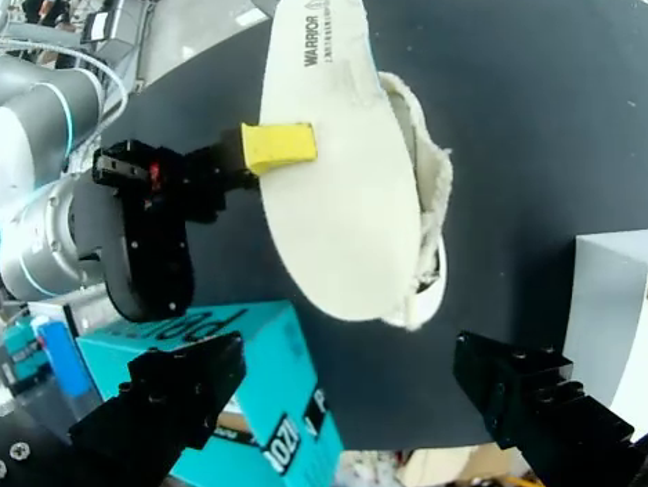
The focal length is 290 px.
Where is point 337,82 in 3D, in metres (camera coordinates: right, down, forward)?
(0.007, -0.094, 0.153)

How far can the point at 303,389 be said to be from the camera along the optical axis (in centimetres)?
34.5

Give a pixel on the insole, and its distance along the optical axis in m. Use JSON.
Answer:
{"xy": [328, 161], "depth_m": 0.153}

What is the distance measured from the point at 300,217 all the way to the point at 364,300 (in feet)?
0.181

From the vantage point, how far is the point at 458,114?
275 mm

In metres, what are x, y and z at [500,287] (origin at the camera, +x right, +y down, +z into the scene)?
(0.204, 0.052, 0.292)

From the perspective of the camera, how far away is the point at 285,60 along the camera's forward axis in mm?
161

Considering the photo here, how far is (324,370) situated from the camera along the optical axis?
384 mm

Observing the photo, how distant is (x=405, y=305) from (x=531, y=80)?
0.297 metres

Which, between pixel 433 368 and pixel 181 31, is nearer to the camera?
pixel 433 368

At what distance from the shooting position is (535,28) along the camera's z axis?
21.5cm

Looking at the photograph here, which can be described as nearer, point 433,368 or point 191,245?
point 433,368

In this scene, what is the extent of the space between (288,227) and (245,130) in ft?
0.186

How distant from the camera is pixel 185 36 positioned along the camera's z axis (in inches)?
47.45

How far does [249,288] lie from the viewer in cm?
39.7

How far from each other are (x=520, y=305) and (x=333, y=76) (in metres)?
0.316

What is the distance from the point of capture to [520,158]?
0.854 ft

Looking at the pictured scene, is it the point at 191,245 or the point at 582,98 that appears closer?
the point at 582,98
